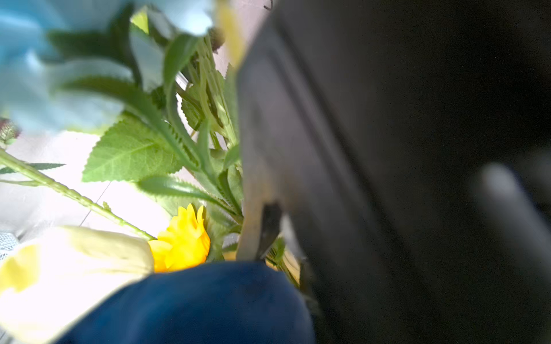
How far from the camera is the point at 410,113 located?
0.03 m

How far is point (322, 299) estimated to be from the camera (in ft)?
0.17

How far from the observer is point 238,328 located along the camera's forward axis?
4.7cm

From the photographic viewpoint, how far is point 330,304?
5.1cm

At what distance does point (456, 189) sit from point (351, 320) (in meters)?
0.04

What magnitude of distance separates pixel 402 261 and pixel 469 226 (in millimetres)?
11

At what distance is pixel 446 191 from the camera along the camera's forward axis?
0.03 meters

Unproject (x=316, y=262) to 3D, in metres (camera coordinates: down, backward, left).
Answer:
(0.023, -0.048, -0.010)

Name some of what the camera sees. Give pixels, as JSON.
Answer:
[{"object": "blurred dark-blue flower", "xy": [193, 306]}]

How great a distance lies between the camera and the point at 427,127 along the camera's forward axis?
26 mm

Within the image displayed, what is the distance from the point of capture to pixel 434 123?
0.03 meters

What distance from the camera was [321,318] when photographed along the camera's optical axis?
5.5 cm

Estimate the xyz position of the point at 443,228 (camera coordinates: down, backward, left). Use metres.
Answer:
(0.008, -0.027, -0.024)

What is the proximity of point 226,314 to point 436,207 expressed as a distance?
0.167ft

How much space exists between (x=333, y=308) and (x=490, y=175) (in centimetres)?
4.5
